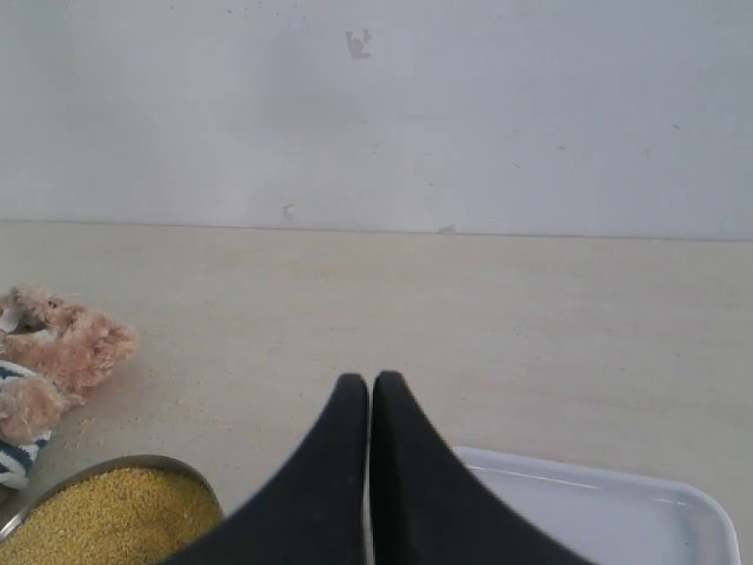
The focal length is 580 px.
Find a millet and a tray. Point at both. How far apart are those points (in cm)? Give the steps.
Millet: pixel (113, 518), depth ≈ 37.2 cm
Tray: pixel (637, 513), depth ≈ 37.8 cm
Difference in the image plane ≈ 33.5 cm
Depth difference = 37.8 - 37.2 = 0.6 cm
Total distance = √(difference in the image plane² + depth difference²) = √(33.5² + 0.6²) = 33.5 cm
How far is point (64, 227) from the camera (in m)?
0.953
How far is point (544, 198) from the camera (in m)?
0.662
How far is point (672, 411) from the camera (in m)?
0.444
